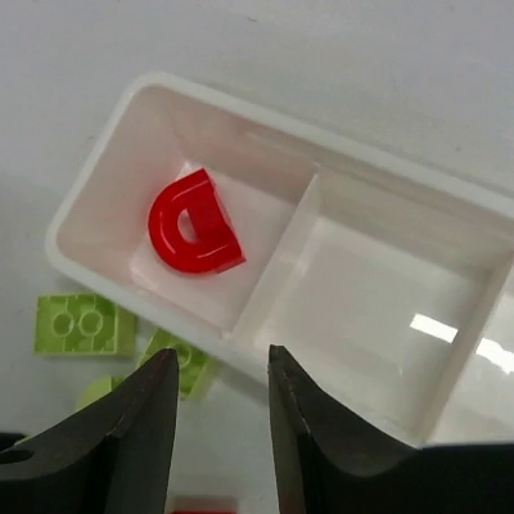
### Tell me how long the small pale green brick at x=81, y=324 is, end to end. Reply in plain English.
51 millimeters end to end.

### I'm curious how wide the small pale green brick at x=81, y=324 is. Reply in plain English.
Around 31 millimeters across.

